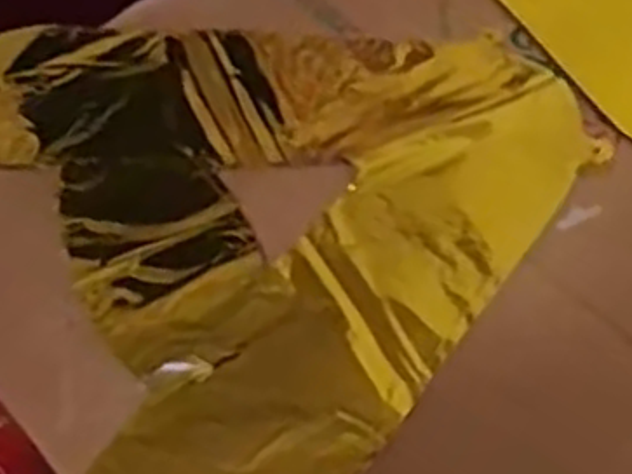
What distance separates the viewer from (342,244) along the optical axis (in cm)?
58.3

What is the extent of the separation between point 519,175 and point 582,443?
0.160 meters

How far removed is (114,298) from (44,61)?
7.49 inches

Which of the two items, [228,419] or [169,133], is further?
[169,133]

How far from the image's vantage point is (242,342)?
1.837 feet

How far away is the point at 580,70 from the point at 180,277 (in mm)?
264

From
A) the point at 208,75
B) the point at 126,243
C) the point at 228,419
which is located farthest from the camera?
the point at 208,75

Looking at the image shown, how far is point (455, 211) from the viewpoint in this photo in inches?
23.01

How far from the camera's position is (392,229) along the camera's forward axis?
22.98 inches

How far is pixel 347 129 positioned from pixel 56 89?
0.189 metres

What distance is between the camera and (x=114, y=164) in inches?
25.09

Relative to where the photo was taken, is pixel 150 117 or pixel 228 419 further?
pixel 150 117

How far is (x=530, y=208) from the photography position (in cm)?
58.2

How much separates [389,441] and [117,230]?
0.198m

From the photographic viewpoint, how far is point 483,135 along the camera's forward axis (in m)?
0.624

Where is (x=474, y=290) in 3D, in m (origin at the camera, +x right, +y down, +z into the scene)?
(0.081, 0.027, 0.560)

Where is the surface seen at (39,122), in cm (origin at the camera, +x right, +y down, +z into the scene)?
(-16.7, -6.9, 67.2)

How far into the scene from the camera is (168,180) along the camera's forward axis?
0.625 metres

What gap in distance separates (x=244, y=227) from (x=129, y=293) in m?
0.071

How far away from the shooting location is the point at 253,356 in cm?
55.6

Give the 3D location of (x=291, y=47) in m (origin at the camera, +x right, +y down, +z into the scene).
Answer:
(-0.015, -0.117, 0.688)

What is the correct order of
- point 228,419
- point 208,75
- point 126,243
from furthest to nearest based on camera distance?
point 208,75
point 126,243
point 228,419
